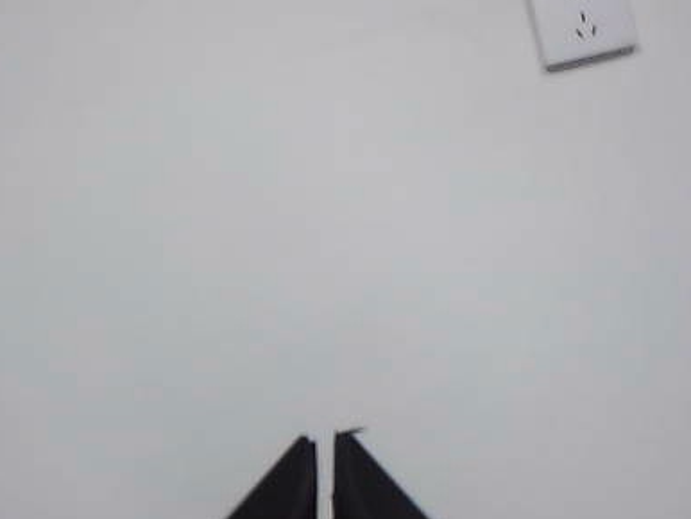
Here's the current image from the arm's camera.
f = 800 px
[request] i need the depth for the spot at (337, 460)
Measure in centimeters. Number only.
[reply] 11.0
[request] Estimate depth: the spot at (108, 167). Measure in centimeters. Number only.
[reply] 76.9
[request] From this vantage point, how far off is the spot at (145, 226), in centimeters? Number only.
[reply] 76.5
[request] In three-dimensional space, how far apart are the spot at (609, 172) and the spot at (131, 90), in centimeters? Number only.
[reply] 46.2
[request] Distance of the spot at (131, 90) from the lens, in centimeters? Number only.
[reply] 77.5
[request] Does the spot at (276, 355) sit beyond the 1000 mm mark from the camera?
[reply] No
